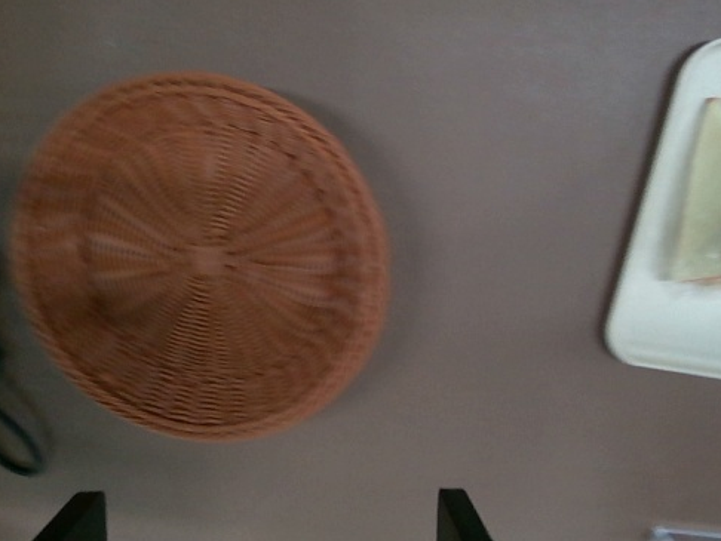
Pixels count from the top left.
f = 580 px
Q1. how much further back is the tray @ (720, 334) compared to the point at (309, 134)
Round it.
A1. Approximately 8 cm.

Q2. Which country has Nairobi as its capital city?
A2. Kenya

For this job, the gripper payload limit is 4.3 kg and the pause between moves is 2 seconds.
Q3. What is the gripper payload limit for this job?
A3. 4.3 kg

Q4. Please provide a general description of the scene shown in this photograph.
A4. The photograph looks down on a plain greyish-brown surface holding a round, woven, reddish-brown item on the left and a white item with rounded corners, partly out of frame, on the right. A pale, flat-sided object rests on the white item, and part of a dark, curved, cord-like object is visible at the left edge. Two dark gripper tips appear along the bottom edge.

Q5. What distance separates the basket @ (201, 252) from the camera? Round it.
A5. Approximately 48 cm.

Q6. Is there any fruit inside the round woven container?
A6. No, it is empty.

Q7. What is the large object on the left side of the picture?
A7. A round wicker basket.

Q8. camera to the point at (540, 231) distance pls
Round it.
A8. Approximately 48 cm.

